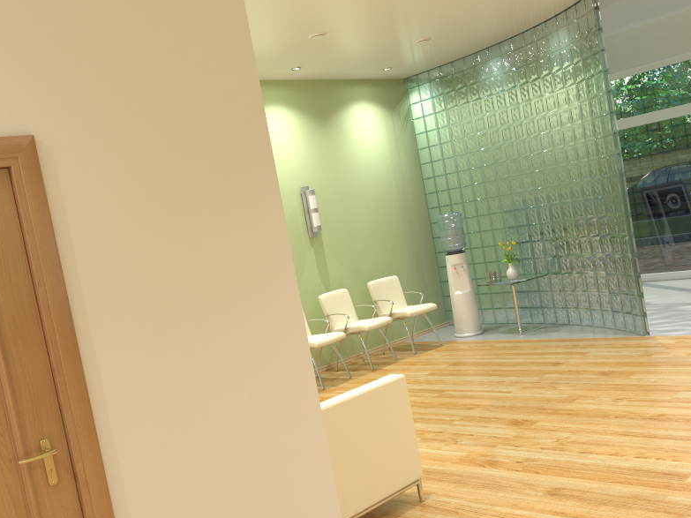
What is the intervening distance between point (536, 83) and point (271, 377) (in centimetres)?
665

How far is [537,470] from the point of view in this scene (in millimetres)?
4620

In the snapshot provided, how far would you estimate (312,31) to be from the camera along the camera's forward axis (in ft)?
23.0

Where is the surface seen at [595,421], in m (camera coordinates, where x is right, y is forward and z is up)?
(1.70, 5.37, -1.11)

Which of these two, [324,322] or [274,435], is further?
[324,322]

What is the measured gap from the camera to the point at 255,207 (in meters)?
3.22

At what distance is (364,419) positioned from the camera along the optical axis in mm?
4146

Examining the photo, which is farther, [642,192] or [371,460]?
[642,192]

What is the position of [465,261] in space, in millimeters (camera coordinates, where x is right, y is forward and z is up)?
(1448, 9532, -35)

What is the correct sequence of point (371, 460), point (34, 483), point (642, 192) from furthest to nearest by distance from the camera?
point (642, 192) > point (371, 460) > point (34, 483)

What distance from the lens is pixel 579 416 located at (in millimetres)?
5531

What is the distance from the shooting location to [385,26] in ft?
24.2

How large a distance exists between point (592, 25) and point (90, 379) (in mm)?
6596

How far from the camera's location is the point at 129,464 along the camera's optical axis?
2699 millimetres

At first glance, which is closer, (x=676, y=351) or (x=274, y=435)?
(x=274, y=435)

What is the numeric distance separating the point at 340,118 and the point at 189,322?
22.7 ft

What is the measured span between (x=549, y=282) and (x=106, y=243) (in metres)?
7.29

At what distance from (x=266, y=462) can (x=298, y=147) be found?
6.27m

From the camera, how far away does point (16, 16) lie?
2.58 m

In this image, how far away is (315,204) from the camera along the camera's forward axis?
8941 mm

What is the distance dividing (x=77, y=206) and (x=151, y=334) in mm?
526

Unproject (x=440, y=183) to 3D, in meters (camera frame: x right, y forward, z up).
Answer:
(1.25, 10.37, 0.98)

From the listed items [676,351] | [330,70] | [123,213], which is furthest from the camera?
[330,70]
